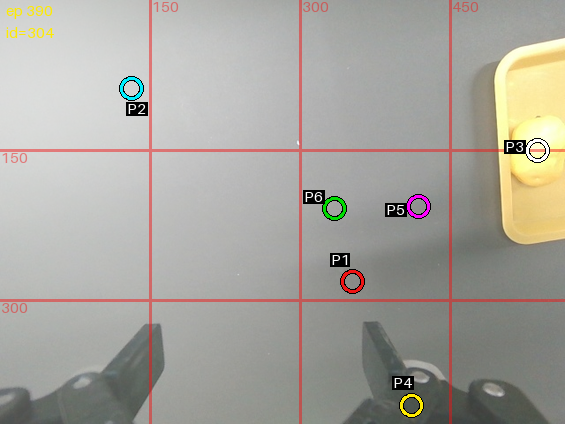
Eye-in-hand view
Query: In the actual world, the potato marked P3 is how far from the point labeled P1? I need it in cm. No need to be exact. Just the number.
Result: 30
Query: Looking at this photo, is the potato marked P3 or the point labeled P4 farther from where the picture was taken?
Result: potato marked P3
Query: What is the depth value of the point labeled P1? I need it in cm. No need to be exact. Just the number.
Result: 53
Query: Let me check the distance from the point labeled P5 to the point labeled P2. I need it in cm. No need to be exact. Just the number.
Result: 45
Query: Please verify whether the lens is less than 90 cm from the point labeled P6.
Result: yep
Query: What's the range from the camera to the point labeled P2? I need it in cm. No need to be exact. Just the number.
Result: 49
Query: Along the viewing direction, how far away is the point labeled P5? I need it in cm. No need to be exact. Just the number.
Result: 51
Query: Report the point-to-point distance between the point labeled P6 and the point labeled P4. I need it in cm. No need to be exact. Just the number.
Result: 43
